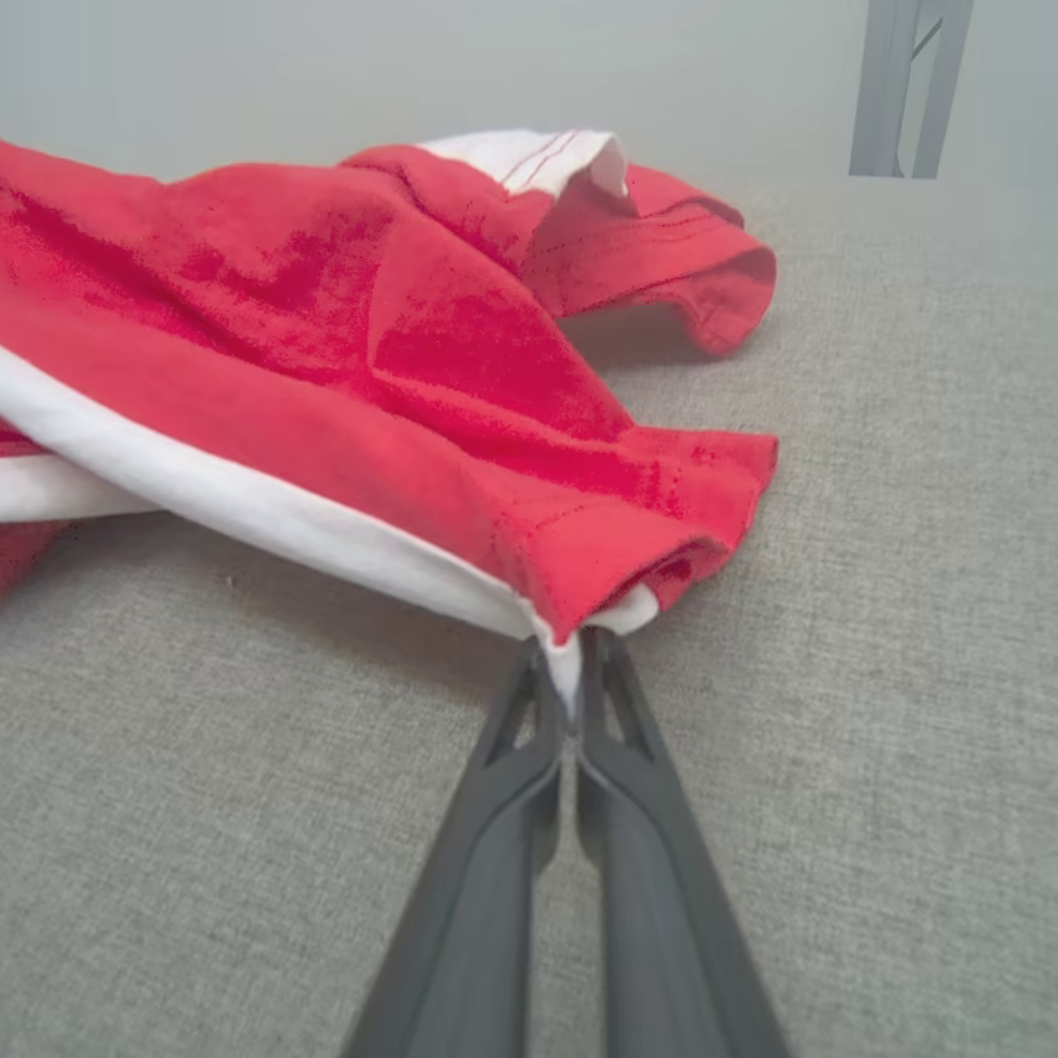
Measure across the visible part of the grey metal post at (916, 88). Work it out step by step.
True span ≈ 7.0 cm
Edges: (861, 80), (954, 94)
Span in the image = √((954 − 861)² + (94 − 80)²) = 94 px
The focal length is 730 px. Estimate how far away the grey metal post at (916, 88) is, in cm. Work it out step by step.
Depth = focal length × true span / span in the image = 730 × 7.0 / 94 = 54.4 cm
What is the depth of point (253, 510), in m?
0.14
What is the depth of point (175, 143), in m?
0.77
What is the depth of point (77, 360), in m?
0.16
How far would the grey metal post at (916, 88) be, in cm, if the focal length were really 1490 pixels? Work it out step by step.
Depth = focal length × true span / span in the image = 1490 × 7.0 / 94 = 111.0 cm
